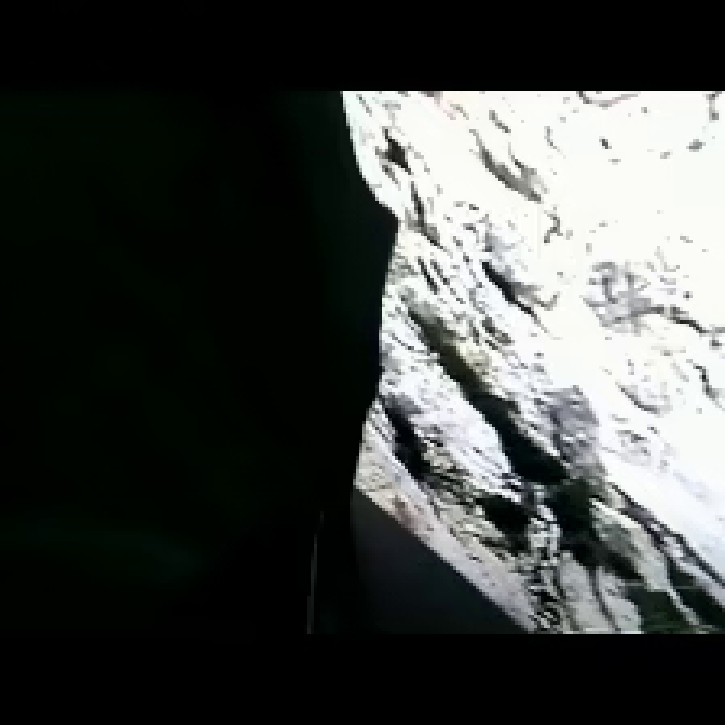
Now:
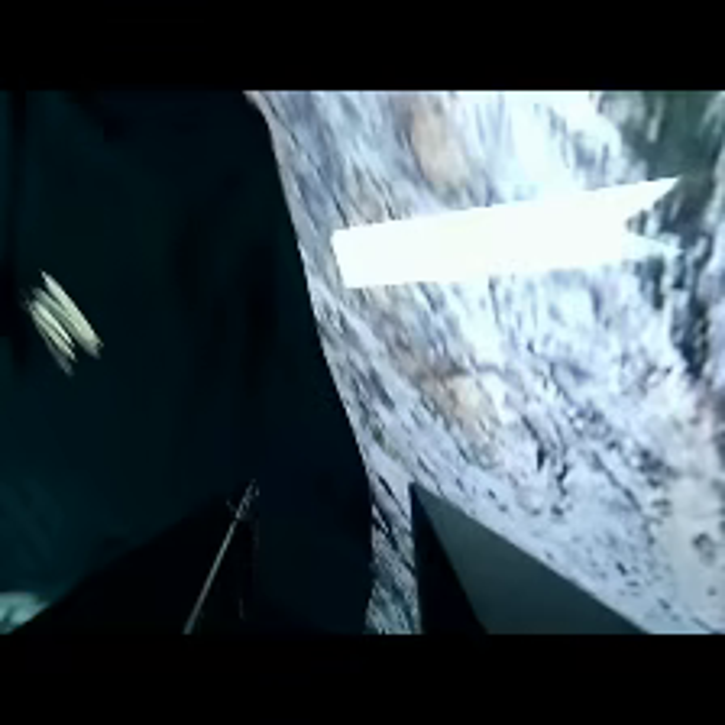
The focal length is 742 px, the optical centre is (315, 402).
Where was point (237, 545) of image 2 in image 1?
on the gripper
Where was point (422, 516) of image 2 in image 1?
on the gripper
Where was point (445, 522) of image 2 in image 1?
on the gripper
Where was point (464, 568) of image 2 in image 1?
on the gripper
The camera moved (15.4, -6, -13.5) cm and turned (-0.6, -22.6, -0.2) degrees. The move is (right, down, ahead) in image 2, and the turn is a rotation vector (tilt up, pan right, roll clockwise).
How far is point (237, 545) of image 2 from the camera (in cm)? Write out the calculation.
In image 1: it moves with the camera, so can't triangulate
Estimated depth: about 14.3 cm
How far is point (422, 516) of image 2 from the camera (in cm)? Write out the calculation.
In image 1: it moves with the camera, so can't triangulate
Estimated depth: about 15.0 cm
